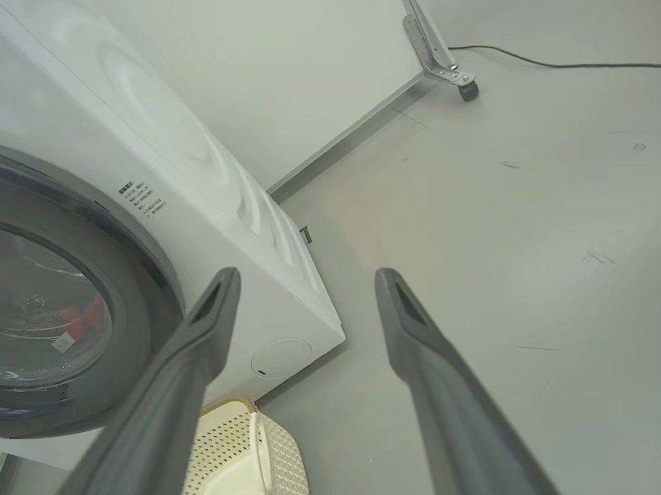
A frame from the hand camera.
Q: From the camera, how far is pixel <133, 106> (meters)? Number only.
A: 0.396
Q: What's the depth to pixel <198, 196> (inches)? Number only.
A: 16.0
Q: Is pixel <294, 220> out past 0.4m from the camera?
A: Yes.
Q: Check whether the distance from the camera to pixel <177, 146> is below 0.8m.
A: Yes.
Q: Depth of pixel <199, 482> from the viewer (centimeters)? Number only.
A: 53.7
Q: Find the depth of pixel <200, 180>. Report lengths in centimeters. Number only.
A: 44.9
